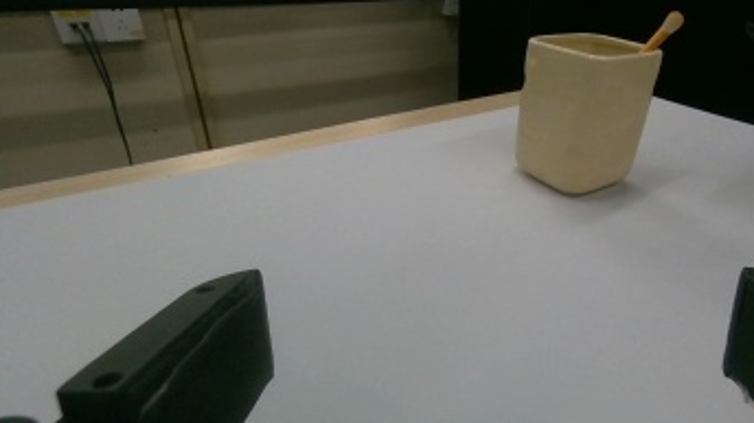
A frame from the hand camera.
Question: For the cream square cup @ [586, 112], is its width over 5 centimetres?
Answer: Yep.

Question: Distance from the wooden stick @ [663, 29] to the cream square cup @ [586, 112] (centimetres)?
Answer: Roughly 8.8 centimetres.

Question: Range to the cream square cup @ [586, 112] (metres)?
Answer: Roughly 0.348 metres.

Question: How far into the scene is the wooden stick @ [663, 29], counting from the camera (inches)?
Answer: Roughly 13.9 inches.

